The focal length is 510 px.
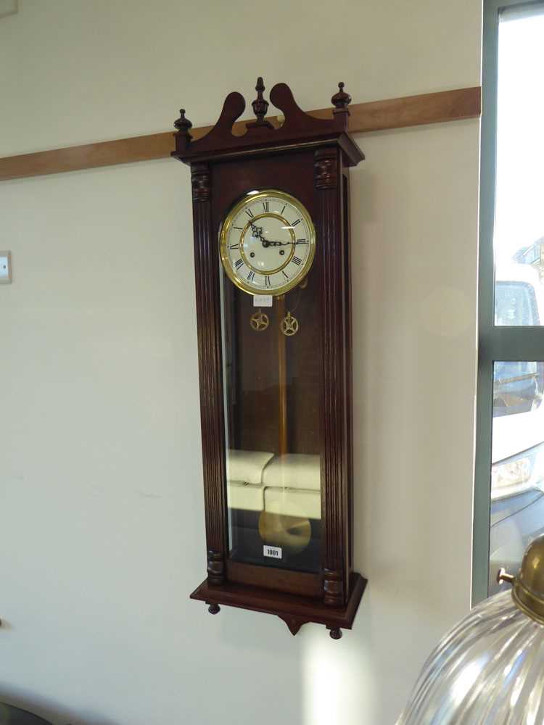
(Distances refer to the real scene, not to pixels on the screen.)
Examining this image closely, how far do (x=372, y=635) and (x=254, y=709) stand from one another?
39cm

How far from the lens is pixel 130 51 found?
50.0 inches

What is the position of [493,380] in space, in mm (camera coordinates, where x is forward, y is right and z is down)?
(1164, 505, 40)

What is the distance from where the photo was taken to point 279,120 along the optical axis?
1.13 m

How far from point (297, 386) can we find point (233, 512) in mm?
324

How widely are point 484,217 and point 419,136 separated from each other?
0.23 m

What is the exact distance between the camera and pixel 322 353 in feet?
3.34

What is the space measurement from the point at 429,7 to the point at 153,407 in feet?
3.56

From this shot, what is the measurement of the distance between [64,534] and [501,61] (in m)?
1.63

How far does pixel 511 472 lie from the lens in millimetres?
1197

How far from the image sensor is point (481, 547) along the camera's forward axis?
1187 millimetres

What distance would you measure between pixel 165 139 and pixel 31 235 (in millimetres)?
481

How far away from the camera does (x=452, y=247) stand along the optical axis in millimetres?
1068

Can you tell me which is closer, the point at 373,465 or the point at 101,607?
the point at 373,465

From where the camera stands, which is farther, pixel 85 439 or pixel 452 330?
pixel 85 439

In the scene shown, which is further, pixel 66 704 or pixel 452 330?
pixel 66 704

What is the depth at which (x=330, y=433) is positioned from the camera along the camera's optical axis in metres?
1.03

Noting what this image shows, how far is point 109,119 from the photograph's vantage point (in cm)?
131

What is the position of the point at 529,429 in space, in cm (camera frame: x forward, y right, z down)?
(118, 60, 15)

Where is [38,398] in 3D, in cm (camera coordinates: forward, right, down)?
(145, -66, 10)

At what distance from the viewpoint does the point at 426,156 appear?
3.51 ft
